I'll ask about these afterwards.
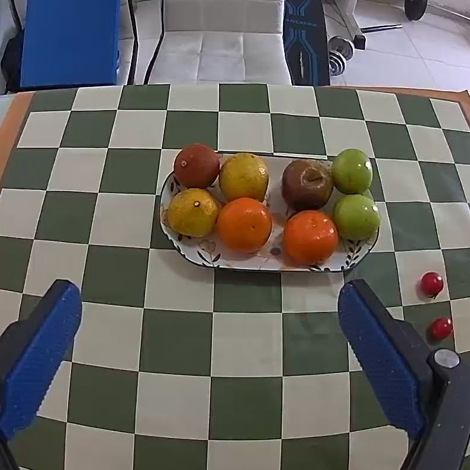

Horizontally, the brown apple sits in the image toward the right.
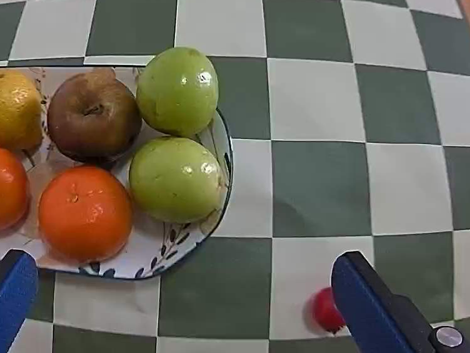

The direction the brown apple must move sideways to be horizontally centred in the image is right.
